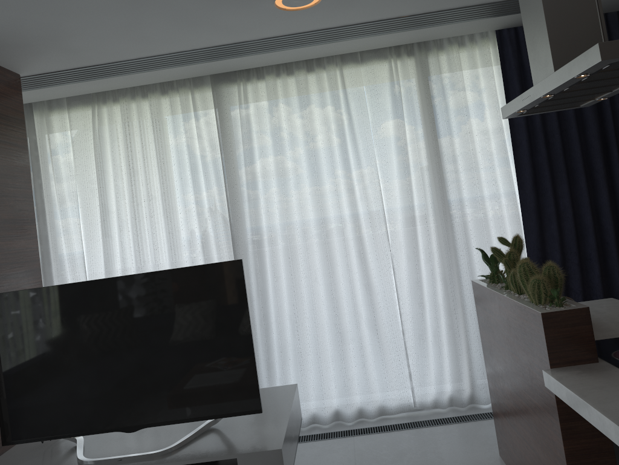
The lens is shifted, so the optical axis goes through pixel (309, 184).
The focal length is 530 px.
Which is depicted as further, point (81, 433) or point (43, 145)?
point (43, 145)

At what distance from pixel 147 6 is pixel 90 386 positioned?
1.81m

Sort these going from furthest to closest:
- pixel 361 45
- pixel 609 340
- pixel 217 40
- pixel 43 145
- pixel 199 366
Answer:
pixel 43 145 > pixel 361 45 > pixel 217 40 > pixel 199 366 > pixel 609 340

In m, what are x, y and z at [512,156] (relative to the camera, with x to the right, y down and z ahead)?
(1.43, -0.20, 3.77)

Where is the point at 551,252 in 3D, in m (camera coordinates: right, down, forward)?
(1.66, 0.47, 3.66)

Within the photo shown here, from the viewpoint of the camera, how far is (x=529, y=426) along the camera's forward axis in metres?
2.31

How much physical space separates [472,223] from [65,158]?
9.81 ft

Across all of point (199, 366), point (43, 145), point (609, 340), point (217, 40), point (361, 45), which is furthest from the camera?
point (43, 145)

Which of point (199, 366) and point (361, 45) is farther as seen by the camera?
point (361, 45)

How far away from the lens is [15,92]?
3184 mm

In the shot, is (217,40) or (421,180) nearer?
(217,40)

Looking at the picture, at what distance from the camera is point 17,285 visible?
9.63 feet

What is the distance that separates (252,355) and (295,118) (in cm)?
192

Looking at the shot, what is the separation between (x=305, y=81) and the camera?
151 inches

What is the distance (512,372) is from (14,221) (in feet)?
8.93

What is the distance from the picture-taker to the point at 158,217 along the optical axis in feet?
12.9

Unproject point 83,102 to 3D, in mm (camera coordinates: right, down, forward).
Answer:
(-1681, -611, 3975)

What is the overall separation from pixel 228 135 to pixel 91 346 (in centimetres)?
181

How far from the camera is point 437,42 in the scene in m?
3.85

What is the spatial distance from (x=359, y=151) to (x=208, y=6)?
5.17 feet

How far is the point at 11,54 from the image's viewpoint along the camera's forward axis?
2.93 m

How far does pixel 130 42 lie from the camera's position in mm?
3004

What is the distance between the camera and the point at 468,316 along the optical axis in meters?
3.71
